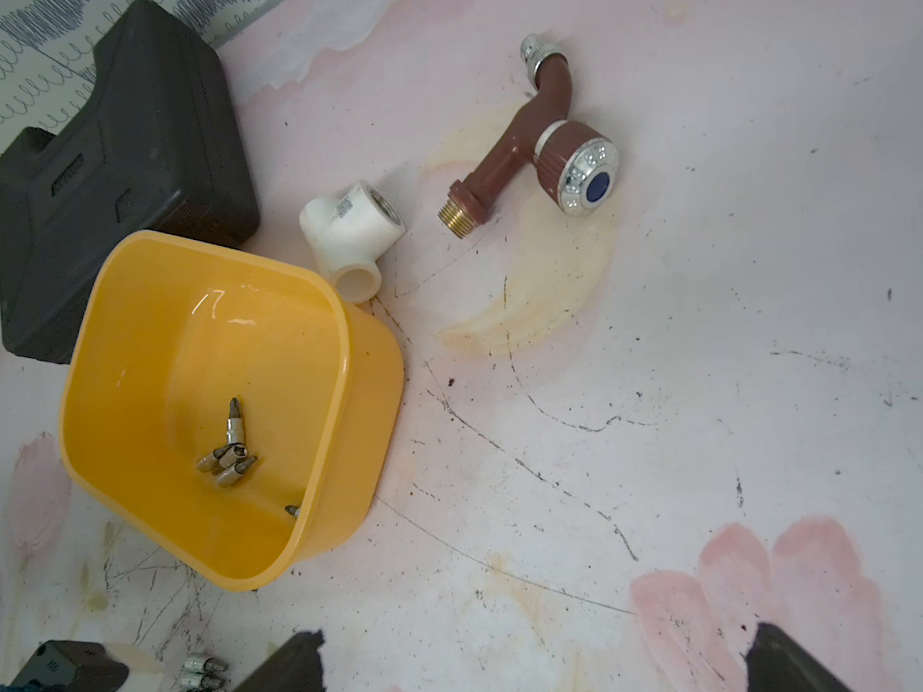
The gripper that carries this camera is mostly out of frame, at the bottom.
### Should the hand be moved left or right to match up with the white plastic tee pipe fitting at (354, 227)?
left

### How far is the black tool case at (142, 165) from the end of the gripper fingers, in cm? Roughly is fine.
about 40 centimetres

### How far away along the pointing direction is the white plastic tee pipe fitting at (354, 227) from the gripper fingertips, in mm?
about 225 millimetres

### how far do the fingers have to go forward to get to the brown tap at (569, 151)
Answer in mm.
about 186 millimetres

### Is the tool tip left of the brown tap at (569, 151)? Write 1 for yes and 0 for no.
1

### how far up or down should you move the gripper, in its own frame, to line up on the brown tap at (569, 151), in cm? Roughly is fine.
up: 9 centimetres

